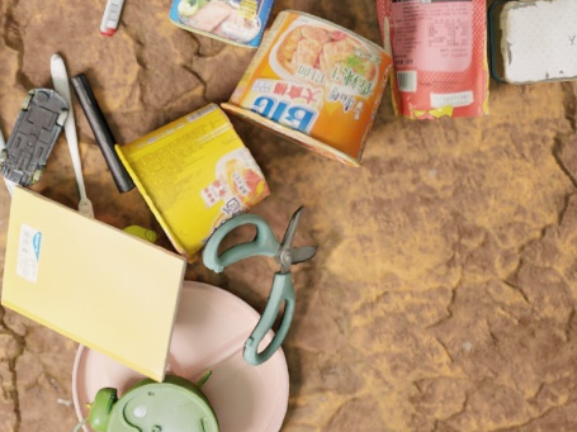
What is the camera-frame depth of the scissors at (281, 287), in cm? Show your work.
Edges: (256, 215), (256, 365)
True size parallel to the image plane: about 15.1 cm
Size in the image = 365 - 215 = 150 px
Focal length: about 1160 px
Distance from the camera = focal length * true size / size in the image = 1160 * 15.1 / 150 = 116.8 cm
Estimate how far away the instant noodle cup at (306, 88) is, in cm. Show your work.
Edges: (253, 54), (376, 110)
True size parallel to the image plane: about 13.1 cm
Size in the image = sqrt((376 - 253)^2 + (110 - 54)^2) = 135 px
Distance from the camera = focal length * true size / size in the image = 1160 * 13.1 / 135 = 112.6 cm
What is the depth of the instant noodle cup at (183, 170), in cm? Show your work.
Edges: (131, 141), (198, 252)
True size parallel to the image plane: about 12.8 cm
Size in the image = sqrt((198 - 131)^2 + (252 - 141)^2) = 130 px
Distance from the camera = focal length * true size / size in the image = 1160 * 12.8 / 130 = 114.2 cm
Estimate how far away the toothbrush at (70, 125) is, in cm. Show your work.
Edges: (55, 52), (89, 217)
True size parallel to the image plane: about 17.5 cm
Size in the image = sqrt((89 - 55)^2 + (217 - 52)^2) = 168 px
Distance from the camera = focal length * true size / size in the image = 1160 * 17.5 / 168 = 120.8 cm
